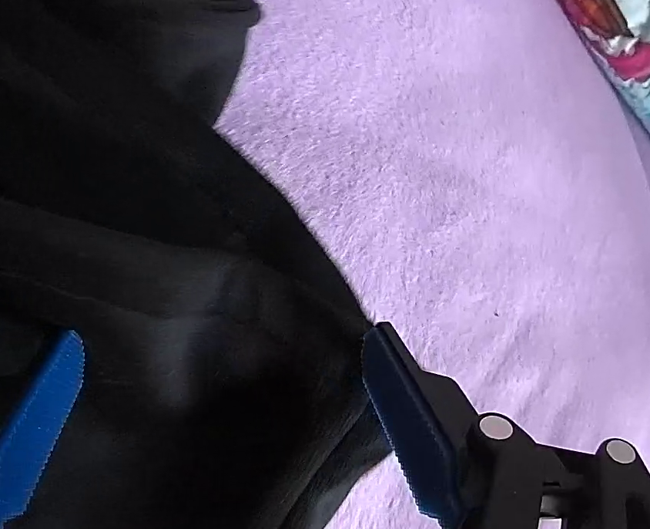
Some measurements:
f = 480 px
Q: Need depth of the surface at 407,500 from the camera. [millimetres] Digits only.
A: 198
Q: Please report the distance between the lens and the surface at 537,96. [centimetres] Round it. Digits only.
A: 33
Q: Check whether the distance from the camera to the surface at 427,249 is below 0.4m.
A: Yes.
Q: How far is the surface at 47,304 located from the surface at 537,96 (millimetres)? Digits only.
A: 350
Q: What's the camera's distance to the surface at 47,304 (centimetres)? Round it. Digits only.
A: 12
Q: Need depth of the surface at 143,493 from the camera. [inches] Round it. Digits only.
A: 6
